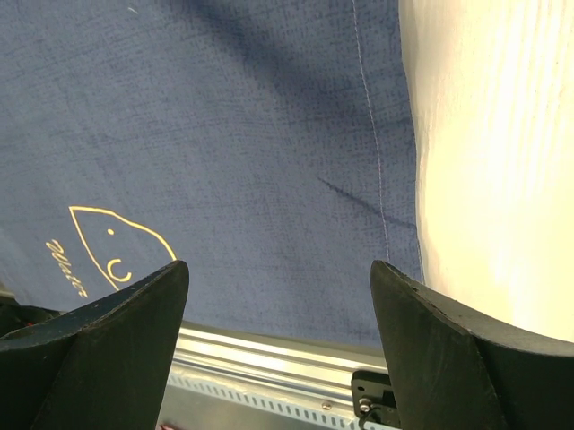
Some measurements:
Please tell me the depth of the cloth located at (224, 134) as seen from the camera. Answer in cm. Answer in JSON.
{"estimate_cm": 23.1}
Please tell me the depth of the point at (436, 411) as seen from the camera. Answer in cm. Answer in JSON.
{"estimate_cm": 8.6}
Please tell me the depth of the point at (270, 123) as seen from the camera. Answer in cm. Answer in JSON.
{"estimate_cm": 21.4}
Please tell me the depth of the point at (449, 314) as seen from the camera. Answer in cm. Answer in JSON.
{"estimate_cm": 8.8}
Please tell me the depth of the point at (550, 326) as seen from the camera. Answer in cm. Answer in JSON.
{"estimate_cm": 23.6}
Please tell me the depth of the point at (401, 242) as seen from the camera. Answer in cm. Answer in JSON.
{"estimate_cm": 23.3}
